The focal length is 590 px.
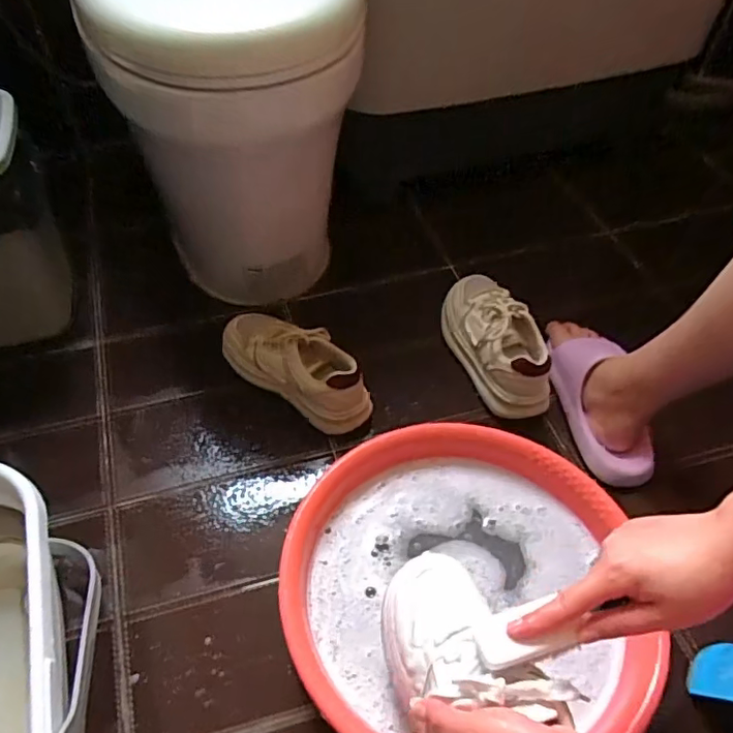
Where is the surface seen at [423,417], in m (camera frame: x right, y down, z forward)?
(0.081, 0.077, 0.870)

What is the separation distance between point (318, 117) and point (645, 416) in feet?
1.749

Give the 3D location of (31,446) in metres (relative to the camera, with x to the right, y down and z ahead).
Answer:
(-0.499, 0.119, 0.829)

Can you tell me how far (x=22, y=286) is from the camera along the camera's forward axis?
2.811 ft

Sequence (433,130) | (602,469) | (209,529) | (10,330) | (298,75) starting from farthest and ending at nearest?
(433,130) > (10,330) > (602,469) > (209,529) > (298,75)

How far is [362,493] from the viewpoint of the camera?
2.188 ft

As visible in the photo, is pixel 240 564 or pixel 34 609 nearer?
pixel 34 609

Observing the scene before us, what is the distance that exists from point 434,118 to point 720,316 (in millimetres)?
634

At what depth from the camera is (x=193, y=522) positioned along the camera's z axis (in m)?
0.727

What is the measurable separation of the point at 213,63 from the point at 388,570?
1.806 feet

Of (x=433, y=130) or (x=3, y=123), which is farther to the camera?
(x=433, y=130)

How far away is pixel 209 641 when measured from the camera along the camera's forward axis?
0.627 meters

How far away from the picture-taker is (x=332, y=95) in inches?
26.40

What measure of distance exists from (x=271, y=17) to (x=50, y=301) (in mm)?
558

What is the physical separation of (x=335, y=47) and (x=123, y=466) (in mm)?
576

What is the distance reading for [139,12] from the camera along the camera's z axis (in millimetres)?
925

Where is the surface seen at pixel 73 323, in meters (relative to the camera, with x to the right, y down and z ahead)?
(-0.469, -0.068, 0.910)

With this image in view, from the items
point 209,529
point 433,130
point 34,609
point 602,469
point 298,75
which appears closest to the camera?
point 34,609

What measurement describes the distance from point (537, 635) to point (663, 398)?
1.389 feet

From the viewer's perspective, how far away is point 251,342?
829mm

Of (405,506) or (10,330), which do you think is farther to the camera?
(10,330)

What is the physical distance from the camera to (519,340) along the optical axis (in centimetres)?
86.0

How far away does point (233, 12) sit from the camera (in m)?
0.929
